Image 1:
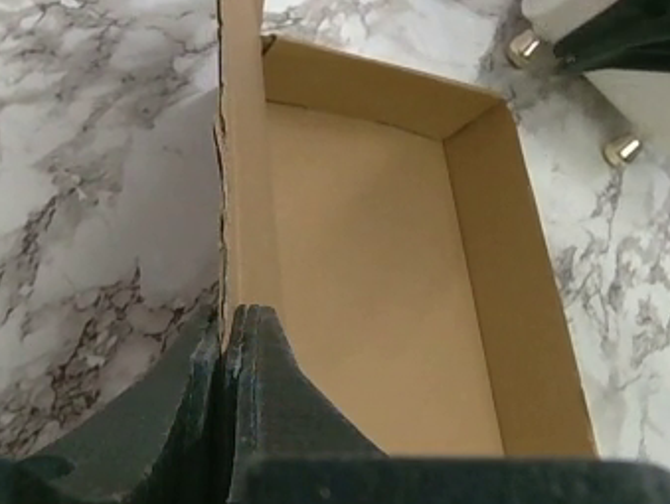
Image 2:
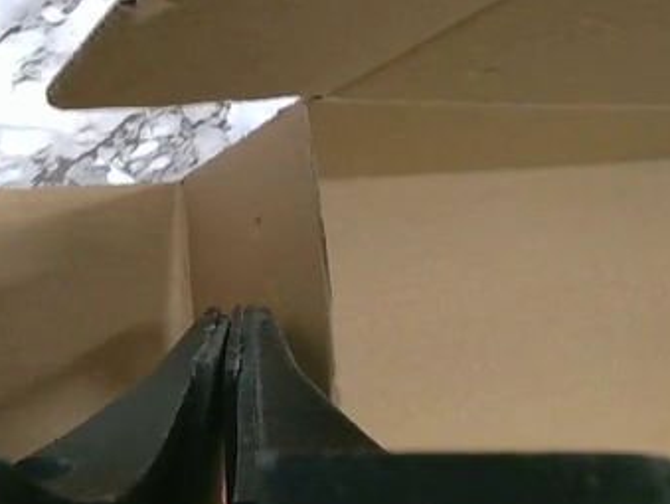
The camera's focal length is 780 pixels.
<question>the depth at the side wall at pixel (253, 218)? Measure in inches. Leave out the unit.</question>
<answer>6.3</answer>
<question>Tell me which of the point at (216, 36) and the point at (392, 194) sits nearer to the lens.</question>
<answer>point at (216, 36)</answer>
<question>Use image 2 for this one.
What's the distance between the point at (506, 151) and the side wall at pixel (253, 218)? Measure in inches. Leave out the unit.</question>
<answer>3.6</answer>
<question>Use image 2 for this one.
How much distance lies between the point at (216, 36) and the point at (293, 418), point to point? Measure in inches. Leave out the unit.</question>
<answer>1.9</answer>
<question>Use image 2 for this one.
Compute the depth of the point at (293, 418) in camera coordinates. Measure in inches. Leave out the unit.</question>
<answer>3.5</answer>
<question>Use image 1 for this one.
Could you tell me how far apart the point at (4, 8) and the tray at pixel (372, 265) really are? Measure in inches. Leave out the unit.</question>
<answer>10.2</answer>
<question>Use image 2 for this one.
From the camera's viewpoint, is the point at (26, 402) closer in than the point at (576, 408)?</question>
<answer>Yes</answer>
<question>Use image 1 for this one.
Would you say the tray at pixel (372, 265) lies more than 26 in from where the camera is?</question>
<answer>No</answer>
